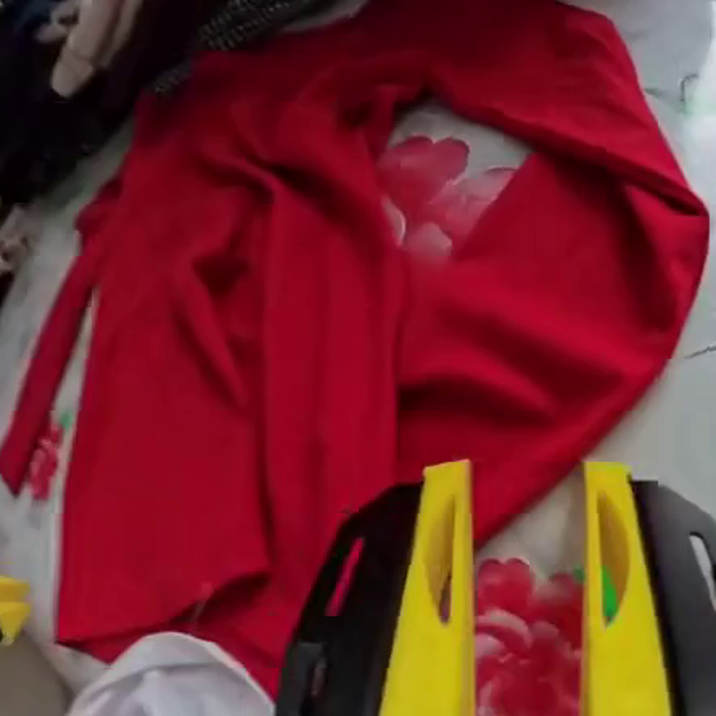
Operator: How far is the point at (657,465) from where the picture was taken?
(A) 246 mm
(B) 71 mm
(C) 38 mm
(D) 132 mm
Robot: D
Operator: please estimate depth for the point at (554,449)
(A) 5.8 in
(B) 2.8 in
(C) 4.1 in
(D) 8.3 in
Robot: A
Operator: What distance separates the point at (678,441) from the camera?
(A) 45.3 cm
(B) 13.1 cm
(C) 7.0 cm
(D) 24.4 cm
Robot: B
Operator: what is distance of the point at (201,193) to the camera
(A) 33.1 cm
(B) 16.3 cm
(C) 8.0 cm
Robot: A
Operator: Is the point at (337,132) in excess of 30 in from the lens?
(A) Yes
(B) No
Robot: B
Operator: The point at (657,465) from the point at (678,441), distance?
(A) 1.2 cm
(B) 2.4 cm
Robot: A
